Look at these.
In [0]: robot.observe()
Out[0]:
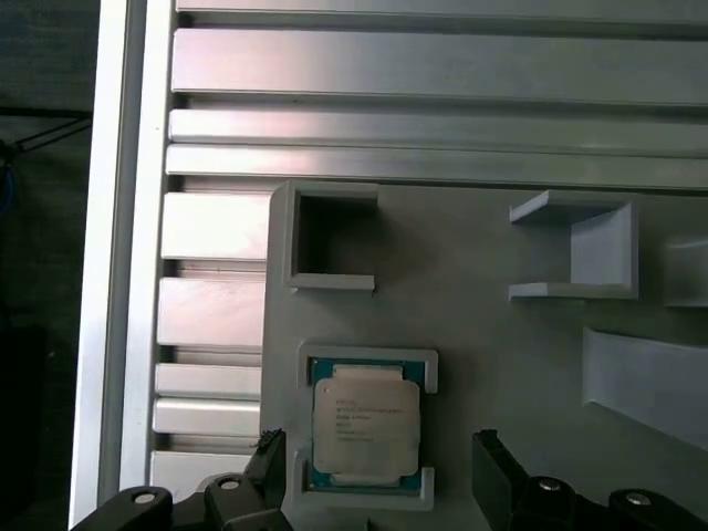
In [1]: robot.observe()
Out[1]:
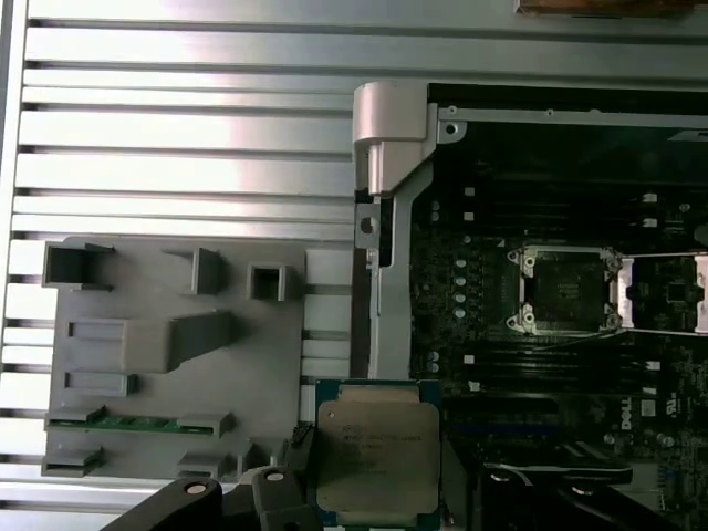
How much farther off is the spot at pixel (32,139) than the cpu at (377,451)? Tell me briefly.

Around 25.0 centimeters, I think.

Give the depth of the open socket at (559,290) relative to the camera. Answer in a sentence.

It's roughly 36.2 centimeters from the lens.

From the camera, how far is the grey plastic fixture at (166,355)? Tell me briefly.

Approximately 24.3 centimeters.

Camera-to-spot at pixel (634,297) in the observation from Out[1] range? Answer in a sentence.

It's about 36.1 centimeters away.

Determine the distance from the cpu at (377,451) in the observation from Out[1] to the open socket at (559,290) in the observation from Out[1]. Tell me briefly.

Somewhere around 27.1 centimeters.

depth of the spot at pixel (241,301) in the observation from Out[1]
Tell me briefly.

Somewhere near 38.3 centimeters.

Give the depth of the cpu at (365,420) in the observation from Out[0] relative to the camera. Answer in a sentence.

That's 17.6 centimeters.

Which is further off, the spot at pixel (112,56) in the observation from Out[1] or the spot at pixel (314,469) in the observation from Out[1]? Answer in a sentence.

It would be the spot at pixel (112,56) in the observation from Out[1].

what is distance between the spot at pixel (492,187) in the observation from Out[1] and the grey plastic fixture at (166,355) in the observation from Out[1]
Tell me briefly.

27.9 centimeters or so.

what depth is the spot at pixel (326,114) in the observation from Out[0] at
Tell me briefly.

About 20.7 centimeters from the camera.

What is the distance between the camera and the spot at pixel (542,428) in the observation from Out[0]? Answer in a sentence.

It's 19.0 centimeters away.

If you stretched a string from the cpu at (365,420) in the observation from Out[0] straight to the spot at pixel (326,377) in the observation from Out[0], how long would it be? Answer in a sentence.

It comes to 2.3 centimeters.

